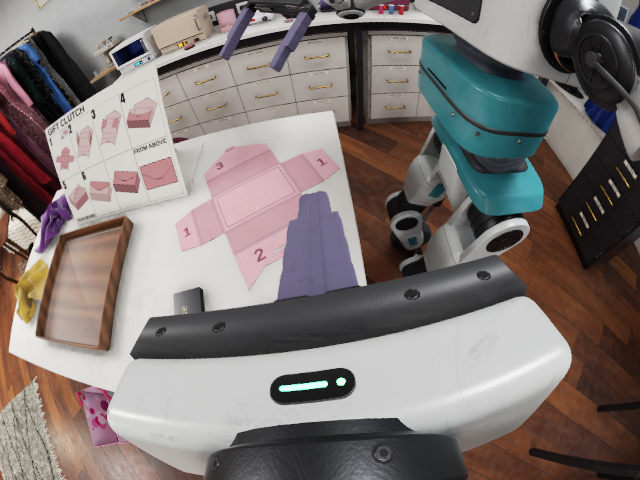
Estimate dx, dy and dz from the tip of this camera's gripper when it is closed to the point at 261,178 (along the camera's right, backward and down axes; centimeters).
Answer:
(-11.7, -32.1, -10.0)

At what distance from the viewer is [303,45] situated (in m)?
1.254

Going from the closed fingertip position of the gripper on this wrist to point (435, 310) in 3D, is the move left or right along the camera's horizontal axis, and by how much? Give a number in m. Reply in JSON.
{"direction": "right", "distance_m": 0.034}

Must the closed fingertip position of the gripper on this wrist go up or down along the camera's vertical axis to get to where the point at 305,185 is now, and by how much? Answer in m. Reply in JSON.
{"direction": "up", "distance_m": 0.079}

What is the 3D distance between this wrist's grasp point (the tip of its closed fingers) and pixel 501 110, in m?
0.300

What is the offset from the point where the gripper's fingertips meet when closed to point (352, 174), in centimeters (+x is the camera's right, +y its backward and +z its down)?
(20.6, -141.3, -38.2)

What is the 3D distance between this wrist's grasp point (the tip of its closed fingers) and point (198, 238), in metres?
0.351

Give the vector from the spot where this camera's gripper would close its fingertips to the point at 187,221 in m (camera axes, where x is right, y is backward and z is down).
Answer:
(-0.266, -0.290, -0.012)

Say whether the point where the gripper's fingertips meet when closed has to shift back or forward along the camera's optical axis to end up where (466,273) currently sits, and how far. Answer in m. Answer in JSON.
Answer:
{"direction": "back", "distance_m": 0.134}

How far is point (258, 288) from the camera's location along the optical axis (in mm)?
413

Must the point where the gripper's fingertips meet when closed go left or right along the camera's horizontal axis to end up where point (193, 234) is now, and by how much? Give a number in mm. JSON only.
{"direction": "left", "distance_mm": 242}

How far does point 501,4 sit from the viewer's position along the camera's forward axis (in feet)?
0.498

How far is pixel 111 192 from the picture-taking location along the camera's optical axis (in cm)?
51.0

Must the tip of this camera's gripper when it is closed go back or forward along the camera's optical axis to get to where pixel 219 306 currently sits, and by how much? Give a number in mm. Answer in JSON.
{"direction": "forward", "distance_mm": 197}

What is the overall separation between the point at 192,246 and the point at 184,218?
78 millimetres

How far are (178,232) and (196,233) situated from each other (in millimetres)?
47

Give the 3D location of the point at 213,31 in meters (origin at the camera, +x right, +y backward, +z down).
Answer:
(-0.705, -1.285, -1.380)

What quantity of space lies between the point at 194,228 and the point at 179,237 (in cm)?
3.7

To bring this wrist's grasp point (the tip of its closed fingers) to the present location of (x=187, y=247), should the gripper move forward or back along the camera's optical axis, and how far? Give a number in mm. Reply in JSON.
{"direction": "forward", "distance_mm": 258}

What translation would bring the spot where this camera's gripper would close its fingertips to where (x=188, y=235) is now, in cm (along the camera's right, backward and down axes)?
(-25.4, -27.2, 1.7)
